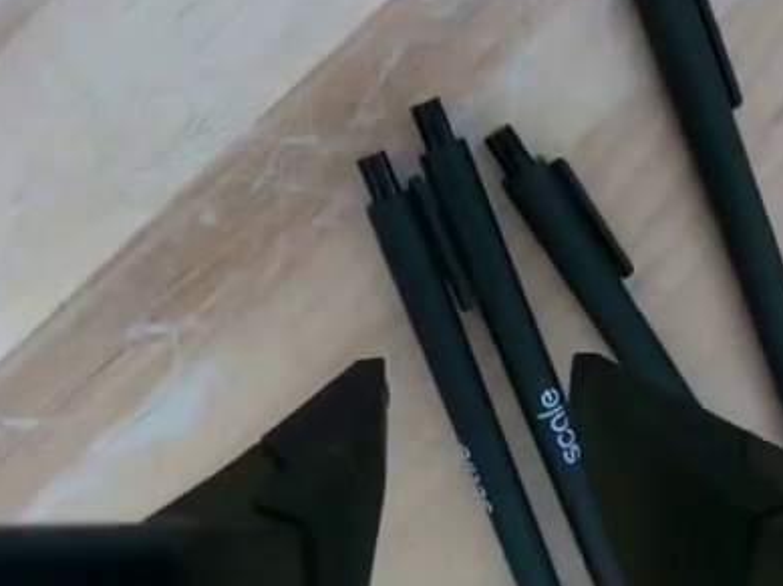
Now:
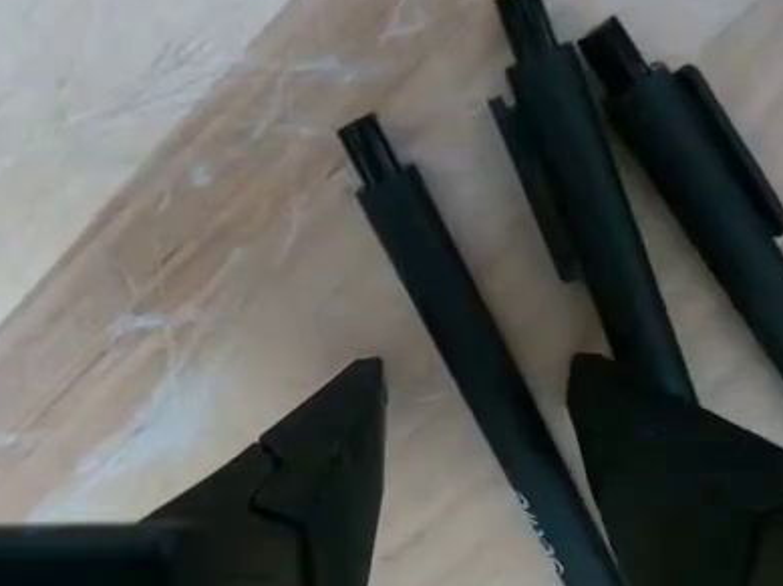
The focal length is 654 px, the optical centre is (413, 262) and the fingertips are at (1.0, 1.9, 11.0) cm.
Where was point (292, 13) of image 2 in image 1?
[288, 101]
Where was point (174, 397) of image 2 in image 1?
[176, 388]
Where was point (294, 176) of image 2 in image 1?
[282, 219]
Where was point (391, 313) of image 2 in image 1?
[352, 319]
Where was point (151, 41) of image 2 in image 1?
[180, 117]
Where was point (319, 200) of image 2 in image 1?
[299, 238]
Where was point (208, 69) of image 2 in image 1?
[221, 138]
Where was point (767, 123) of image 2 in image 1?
[622, 196]
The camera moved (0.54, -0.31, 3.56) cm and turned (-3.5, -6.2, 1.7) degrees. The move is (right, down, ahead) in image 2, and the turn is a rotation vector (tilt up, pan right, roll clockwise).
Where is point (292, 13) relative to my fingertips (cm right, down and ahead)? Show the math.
Match in image 1: (288, 101)
Lens distortion: small
With the camera's turn undone = (288, 101) rotated by (3.5, 6.2, -1.7) degrees = (353, 63)
Disparity in x = 353 - 292 = 61 px
Pixels from centre = 353 - 413 = -60 px
Depth = (focal length * move right - pixels from centre * move ahead) / disparity = (654 * 0.54 - (-60) * 3.56) / 61 = (353.16 - (-213.6)) / 61 = 566.76 / 61 = 9.3 cm
Right of the camera = (x - centre x) * depth / focal length = (292 - 413) * 9.3 / 654 = -1.7 cm
Down from the camera = (y - centre y) * depth / focal length = (13 - 262) * 9.3 / 654 = -3.5 cm
From the fingertips = (right, down, depth) - fingertips = (-1.7, -3.5, 9.3) - (1.0, 1.9, 11.0) = (-2.7, -5.4, -1.7) cm
Between the fingers? no
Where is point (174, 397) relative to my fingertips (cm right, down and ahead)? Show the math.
Match in image 1: (176, 388)
Lens distortion: small
With the camera's turn undone = (176, 388) rotated by (3.5, 6.2, -1.7) degrees = (258, 349)
Disparity in x = 258 - 174 = 84 px
Pixels from centre = 258 - 413 = -155 px
Depth = (focal length * move right - pixels from centre * move ahead) / disparity = (654 * 0.54 - (-155) * 3.56) / 84 = (353.16 - (-551.8)) / 84 = 904.96 / 84 = 10.8 cm
Right of the camera = (x - centre x) * depth / focal length = (174 - 413) * 10.8 / 654 = -3.9 cm
Down from the camera = (y - centre y) * depth / focal length = (397 - 262) * 10.8 / 654 = 2.2 cm
From the fingertips = (right, down, depth) - fingertips = (-3.9, 2.2, 10.8) - (1.0, 1.9, 11.0) = (-4.9, 0.3, -0.2) cm
Between the fingers? maybe
